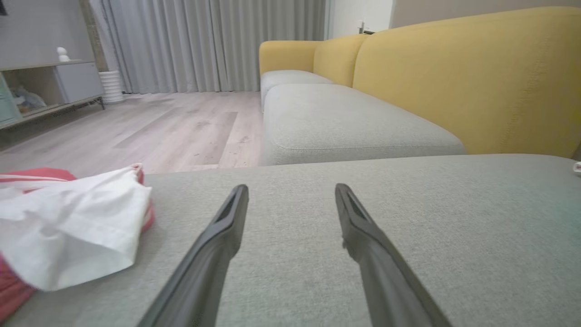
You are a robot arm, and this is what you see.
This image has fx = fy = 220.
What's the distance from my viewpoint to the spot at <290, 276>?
175 mm
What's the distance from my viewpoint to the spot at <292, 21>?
3103 mm
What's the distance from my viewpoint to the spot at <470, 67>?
646 mm
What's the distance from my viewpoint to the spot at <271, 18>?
3055 mm
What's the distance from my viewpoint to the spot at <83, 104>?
2416 mm
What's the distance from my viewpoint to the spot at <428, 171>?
337 mm
